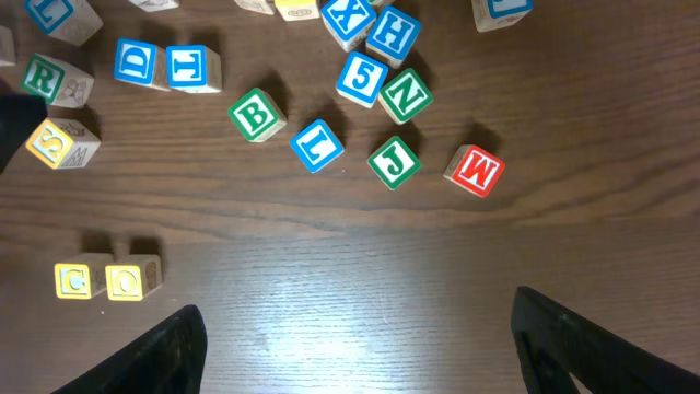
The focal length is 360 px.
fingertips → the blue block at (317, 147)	0.187 m
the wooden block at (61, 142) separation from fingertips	0.299 m
